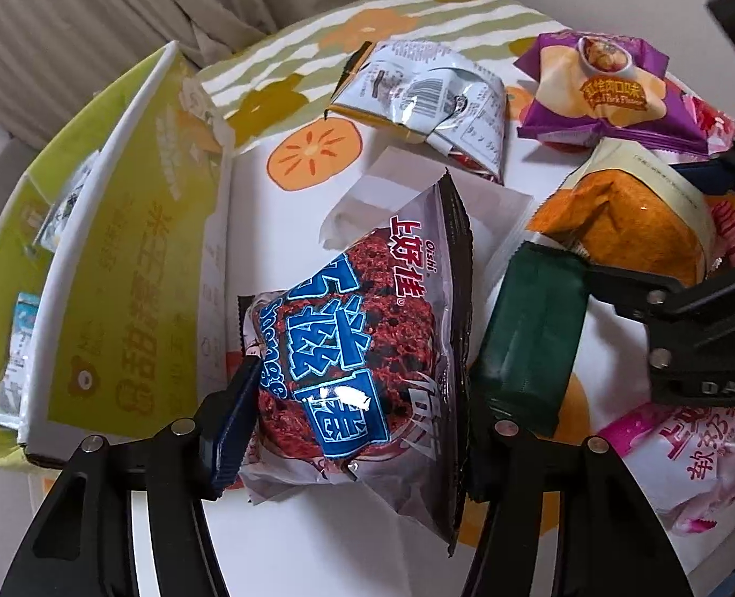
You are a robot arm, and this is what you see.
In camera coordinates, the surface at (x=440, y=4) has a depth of 65.4 centimetres.
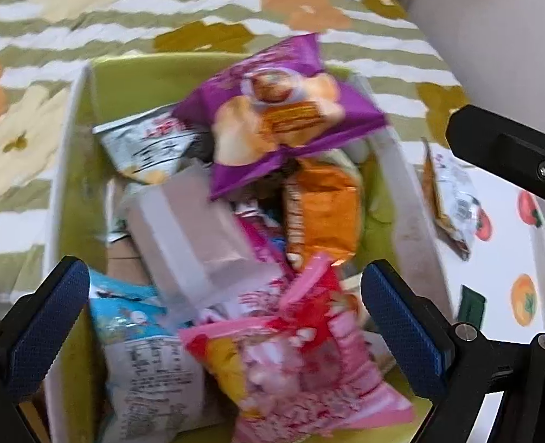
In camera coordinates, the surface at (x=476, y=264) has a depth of 39.6 centimetres.
